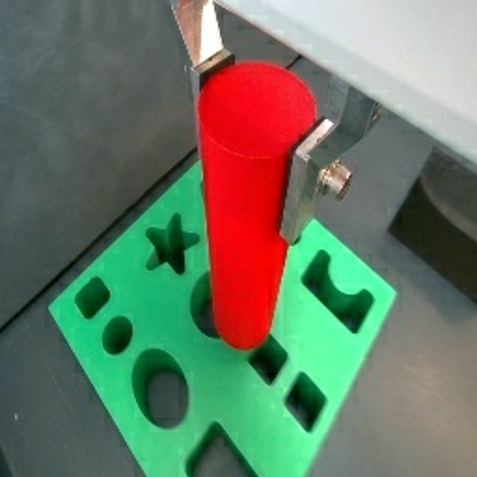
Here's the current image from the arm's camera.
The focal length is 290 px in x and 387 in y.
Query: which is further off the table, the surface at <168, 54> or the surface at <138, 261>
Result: The surface at <168, 54> is higher.
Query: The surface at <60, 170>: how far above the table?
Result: Its height is 2.1 in.
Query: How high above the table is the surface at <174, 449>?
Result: Its height is 1.9 in.
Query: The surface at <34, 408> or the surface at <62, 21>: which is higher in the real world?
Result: The surface at <62, 21> is higher.
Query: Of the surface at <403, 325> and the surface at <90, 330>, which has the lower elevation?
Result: The surface at <403, 325> is lower.
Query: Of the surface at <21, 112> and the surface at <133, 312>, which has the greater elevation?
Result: It's the surface at <21, 112>.
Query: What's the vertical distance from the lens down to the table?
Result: The camera is at 11.5 in.
